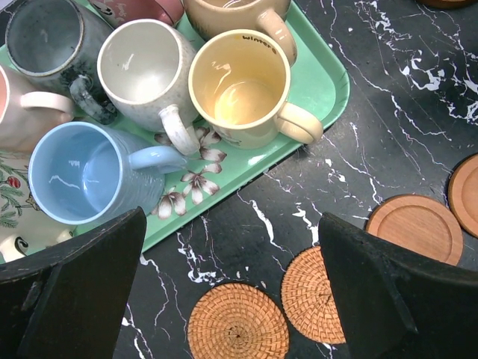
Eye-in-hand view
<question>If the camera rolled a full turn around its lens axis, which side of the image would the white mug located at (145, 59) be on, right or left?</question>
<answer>left</answer>
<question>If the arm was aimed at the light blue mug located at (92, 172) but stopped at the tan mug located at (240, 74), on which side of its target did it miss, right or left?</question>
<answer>right</answer>
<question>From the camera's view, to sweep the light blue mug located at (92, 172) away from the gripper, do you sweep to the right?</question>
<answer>no</answer>
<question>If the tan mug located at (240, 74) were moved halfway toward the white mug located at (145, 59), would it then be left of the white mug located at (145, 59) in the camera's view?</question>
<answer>no</answer>
